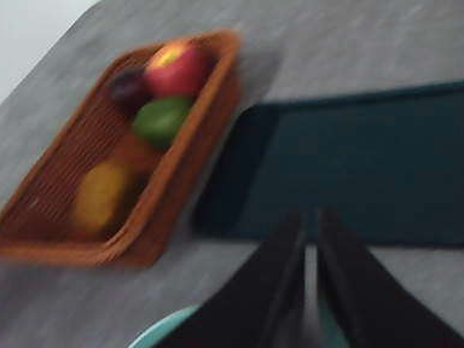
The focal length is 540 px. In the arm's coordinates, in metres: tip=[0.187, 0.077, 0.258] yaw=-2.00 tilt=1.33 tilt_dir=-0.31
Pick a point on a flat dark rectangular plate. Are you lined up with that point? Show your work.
Flat dark rectangular plate: at (359, 162)
Going straight down, the gripper lands: below the image
Offset right in the image ~ -0.059 m
Offset up in the image ~ 0.257 m
Image right, in the arm's axes = (cos(yaw), sin(yaw)) = (cos(-2.00), sin(-2.00)) = (-0.416, -0.909)
Image up, in the arm's axes = (-sin(yaw), cos(yaw)) = (0.909, -0.416)
Move = offset right * image right + offset up * image up = -0.059 * (-0.416, -0.909) + 0.257 * (0.909, -0.416) = (0.258, -0.053) m
Target = tip + move = (0.187, 0.077) + (0.258, -0.053) = (0.445, 0.024) m
Length of the move = sqrt(0.258**2 + (-0.053)**2) = 0.263 m
Lined up (within 0.02 m)? 0.263 >= 0.02, so no
